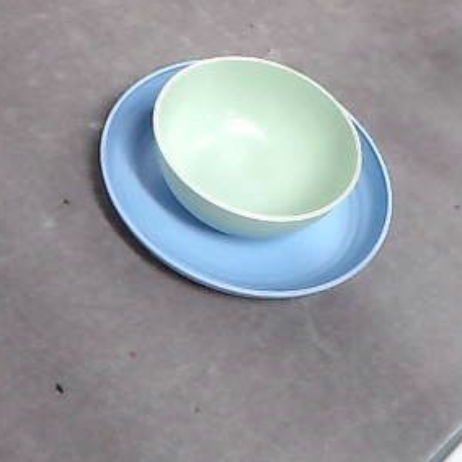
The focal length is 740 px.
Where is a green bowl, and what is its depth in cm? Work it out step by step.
Location: (258, 146)
Edge pixels: (159, 146), (359, 146)
Size in the image = 359 - 159 = 200 px
Physical size ~ 13.2 cm
Distance = focal length * physical size / size in the image = 740 * 13.2 / 200 = 48.8 cm
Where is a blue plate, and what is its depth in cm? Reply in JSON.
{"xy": [312, 260], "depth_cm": 47.2}
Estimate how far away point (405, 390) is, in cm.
44.4
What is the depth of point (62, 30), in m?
0.56
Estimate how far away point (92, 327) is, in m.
0.41
